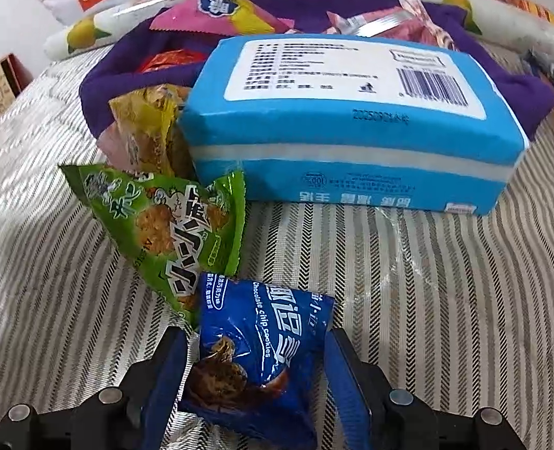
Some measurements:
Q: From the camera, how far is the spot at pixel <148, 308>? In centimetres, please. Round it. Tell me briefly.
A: The spot at pixel <148, 308> sits about 13 cm away.
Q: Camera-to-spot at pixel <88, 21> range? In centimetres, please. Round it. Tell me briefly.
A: 33 cm, roughly.
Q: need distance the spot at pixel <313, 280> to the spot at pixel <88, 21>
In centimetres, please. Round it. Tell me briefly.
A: The distance is about 46 cm.
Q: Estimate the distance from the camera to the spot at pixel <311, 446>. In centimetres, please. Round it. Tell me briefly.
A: It's roughly 10 cm from the lens.
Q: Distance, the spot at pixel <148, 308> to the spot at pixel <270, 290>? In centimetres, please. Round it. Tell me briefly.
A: Roughly 6 cm.
